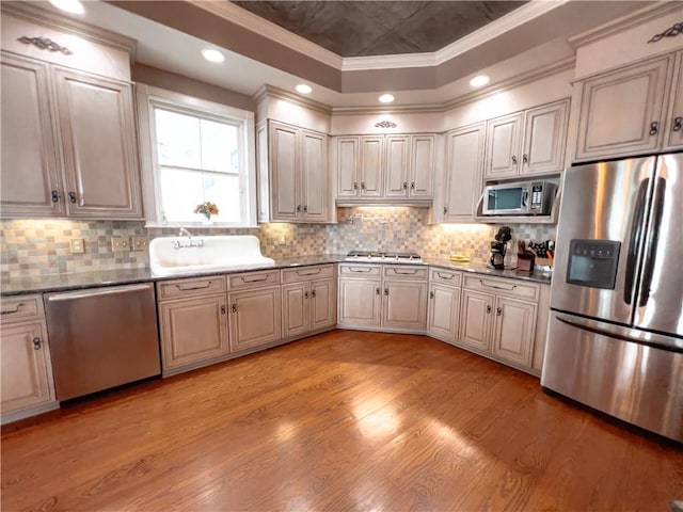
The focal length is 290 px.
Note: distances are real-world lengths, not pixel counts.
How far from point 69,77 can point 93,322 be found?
1733 millimetres

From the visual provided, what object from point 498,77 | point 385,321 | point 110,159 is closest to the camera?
point 110,159

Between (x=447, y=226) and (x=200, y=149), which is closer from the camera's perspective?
(x=200, y=149)

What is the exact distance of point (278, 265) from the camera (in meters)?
2.99

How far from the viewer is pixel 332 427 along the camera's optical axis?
1851 millimetres

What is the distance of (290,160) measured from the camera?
10.6 feet

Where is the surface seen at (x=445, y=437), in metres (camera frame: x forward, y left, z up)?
(1.77, -0.64, -1.12)

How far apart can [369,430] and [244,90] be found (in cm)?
335

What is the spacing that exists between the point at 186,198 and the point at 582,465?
363 cm

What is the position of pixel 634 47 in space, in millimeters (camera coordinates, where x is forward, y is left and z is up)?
(1868, -1909, 1359)

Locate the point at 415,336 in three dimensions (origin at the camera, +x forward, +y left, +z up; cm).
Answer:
(338, -87, -95)

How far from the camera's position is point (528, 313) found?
8.17ft

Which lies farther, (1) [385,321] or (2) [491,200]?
(1) [385,321]

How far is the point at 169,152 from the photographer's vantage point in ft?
9.13

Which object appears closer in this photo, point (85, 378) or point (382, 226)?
point (85, 378)

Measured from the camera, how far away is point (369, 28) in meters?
2.41

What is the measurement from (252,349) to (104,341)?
47.0 inches

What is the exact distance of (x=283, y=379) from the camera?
2.42m

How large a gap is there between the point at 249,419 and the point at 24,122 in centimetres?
247

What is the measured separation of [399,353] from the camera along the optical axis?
292 centimetres

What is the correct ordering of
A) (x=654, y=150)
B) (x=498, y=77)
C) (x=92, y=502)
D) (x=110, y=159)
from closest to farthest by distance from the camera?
(x=92, y=502) < (x=654, y=150) < (x=110, y=159) < (x=498, y=77)

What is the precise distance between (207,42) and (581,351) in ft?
11.8

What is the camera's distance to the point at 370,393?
223 centimetres
